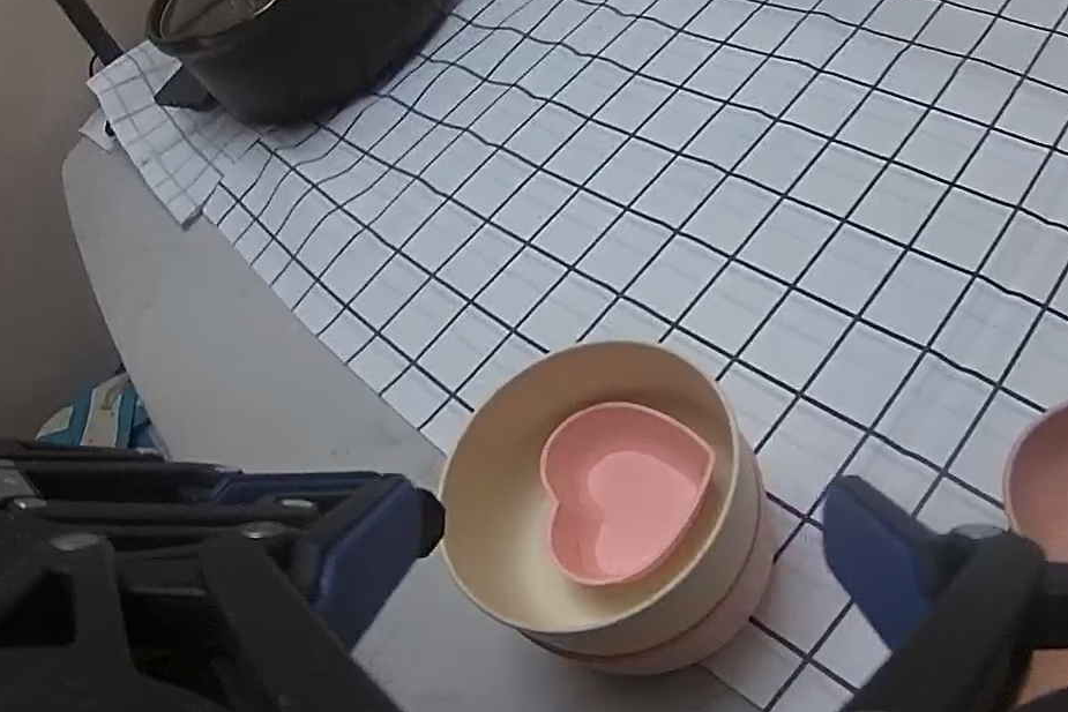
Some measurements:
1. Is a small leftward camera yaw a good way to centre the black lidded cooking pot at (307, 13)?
yes
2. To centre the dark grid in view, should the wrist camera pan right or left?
right
